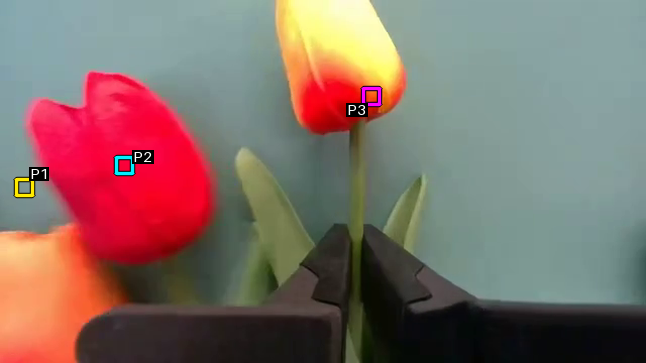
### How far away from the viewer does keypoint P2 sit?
7.3 cm

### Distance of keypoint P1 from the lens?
9.3 cm

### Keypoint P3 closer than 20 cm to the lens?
yes

